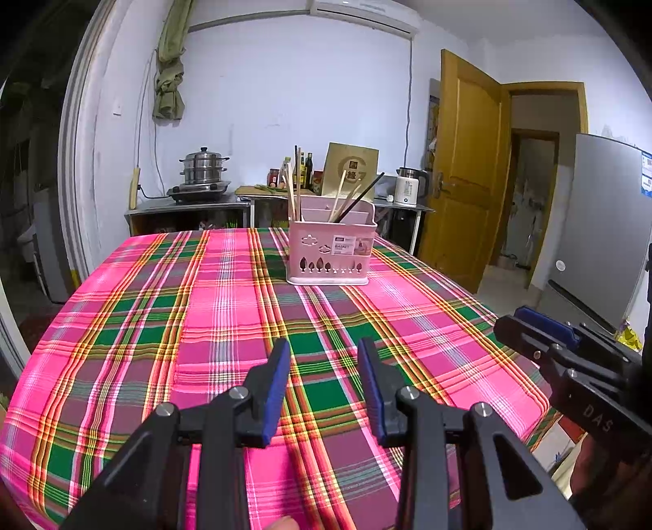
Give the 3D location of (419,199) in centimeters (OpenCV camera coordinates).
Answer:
(60.2, -50.0, 143.0)

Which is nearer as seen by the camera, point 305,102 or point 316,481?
point 316,481

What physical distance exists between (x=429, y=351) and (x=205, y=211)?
1353mm

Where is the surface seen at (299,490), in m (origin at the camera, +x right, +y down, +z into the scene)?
(-0.017, 0.153, 0.134)

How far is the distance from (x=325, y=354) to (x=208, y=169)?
4.410ft

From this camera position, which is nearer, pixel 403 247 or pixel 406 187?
pixel 406 187

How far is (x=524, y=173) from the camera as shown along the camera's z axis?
256.9 cm

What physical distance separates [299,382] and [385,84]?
2022mm

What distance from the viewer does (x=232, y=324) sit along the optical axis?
30.5 centimetres

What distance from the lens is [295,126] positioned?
147.6 centimetres

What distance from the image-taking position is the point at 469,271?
6.211ft

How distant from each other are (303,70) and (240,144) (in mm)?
707

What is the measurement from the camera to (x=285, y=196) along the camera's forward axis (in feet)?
4.079

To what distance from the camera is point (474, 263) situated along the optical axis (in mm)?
1873

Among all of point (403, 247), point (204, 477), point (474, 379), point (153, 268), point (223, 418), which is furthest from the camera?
point (403, 247)

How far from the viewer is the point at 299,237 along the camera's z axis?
0.393 meters

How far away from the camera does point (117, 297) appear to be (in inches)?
12.46
